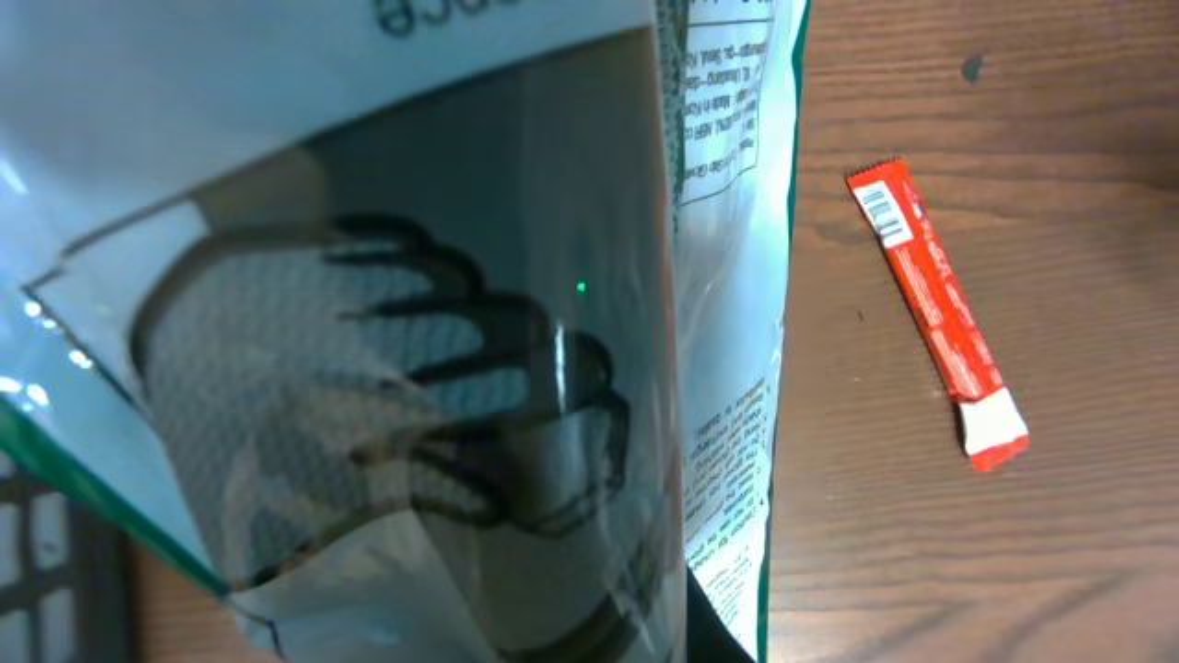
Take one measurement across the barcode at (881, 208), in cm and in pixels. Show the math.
Actual span ≈ 3.3 cm
Endpoints: (868, 184), (900, 242)
Span in pixels = √((900 − 868)² + (242 − 184)²) = 66 px
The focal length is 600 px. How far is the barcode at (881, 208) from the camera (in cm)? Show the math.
Distance = focal length × actual span ÷ span in pixels = 600 × 3.3 ÷ 66 = 30.0 cm
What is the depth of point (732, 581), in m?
0.142
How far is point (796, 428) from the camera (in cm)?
29.0
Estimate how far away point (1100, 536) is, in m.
0.291
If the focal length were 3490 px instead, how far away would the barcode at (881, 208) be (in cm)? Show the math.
Distance = focal length × actual span ÷ span in pixels = 3490 × 3.3 ÷ 66 = 174.5 cm
